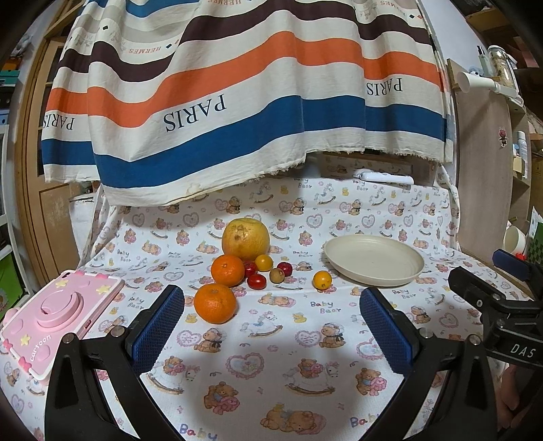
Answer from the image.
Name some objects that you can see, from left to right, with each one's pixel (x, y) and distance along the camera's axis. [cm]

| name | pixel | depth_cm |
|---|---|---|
| orange fruit | [215, 303] | 20.9 |
| orange fruit | [228, 270] | 28.7 |
| orange fruit | [246, 238] | 34.5 |
| red cherry tomato | [251, 268] | 31.9 |
| red cherry tomato | [256, 282] | 28.9 |
| orange fruit | [264, 263] | 33.6 |
| small yellow fruit | [276, 275] | 30.3 |
| red cherry tomato | [287, 268] | 32.6 |
| orange fruit | [322, 280] | 28.3 |
| beige plate | [368, 260] | 36.3 |

